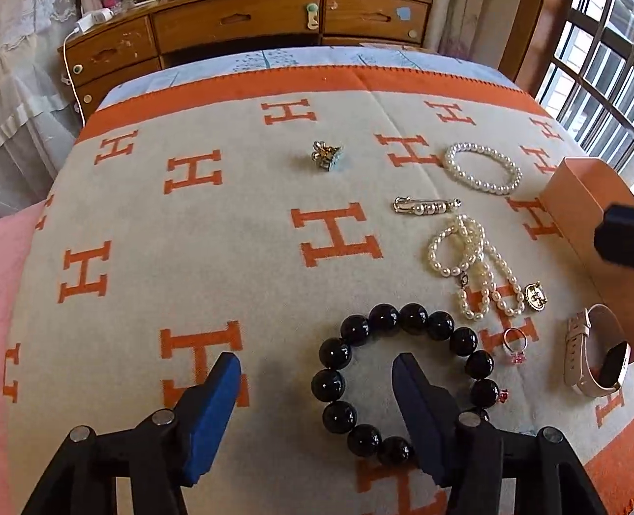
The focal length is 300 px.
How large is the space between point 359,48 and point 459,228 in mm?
368

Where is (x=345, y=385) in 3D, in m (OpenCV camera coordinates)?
(0.014, 0.061, 0.135)

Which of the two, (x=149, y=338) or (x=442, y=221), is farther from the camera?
(x=442, y=221)

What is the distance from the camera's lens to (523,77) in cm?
60.8

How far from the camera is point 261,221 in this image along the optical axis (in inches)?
7.36

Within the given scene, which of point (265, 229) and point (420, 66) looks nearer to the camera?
point (265, 229)

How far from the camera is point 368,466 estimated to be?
114mm

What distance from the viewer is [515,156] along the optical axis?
249 millimetres

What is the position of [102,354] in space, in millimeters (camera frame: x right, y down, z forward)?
(-124, 53, 135)

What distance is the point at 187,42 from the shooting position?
0.684 metres

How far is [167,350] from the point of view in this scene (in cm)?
14.0

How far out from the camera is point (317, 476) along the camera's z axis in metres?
0.111

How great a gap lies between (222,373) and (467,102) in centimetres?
37.9

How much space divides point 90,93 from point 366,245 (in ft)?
3.575

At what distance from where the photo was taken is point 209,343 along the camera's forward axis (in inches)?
5.67

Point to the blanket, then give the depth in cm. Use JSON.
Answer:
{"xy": [241, 254], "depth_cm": 17.3}

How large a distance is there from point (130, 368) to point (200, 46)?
96.3cm

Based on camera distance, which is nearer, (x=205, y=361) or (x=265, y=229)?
(x=205, y=361)

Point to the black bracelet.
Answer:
(364, 440)
